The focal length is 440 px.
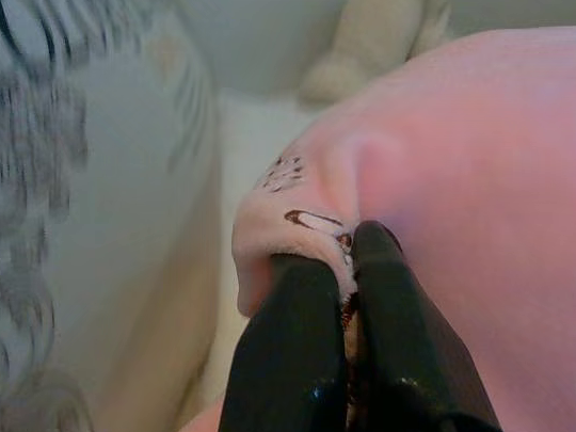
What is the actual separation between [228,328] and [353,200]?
387 mm

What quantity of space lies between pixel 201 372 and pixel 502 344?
0.345m

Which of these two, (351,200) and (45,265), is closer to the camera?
(351,200)

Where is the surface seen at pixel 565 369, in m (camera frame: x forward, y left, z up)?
(0.076, -0.049, -0.027)

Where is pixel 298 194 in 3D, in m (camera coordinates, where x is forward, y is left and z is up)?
(0.098, -0.002, 0.005)

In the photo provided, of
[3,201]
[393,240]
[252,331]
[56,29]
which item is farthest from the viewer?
[56,29]

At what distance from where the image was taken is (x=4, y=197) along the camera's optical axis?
218 mm

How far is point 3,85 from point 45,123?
0.030 metres

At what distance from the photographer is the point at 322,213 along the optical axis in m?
0.091

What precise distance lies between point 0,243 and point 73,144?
0.104 metres

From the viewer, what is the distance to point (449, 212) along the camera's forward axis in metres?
0.100

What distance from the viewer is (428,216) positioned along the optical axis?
0.101 m

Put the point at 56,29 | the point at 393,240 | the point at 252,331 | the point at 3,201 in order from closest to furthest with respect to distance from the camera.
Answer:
the point at 252,331 → the point at 393,240 → the point at 3,201 → the point at 56,29

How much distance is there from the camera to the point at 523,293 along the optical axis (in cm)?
8.7

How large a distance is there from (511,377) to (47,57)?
334mm

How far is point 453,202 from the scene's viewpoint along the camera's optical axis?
101 mm

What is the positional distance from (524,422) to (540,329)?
0.058ft

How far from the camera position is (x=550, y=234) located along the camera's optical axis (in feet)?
0.299

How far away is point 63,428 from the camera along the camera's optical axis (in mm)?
207

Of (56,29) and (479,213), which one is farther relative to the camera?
(56,29)

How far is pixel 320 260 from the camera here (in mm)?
76

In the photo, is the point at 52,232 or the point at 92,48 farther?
the point at 92,48

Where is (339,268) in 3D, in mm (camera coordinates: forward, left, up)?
(75, -9, -9)
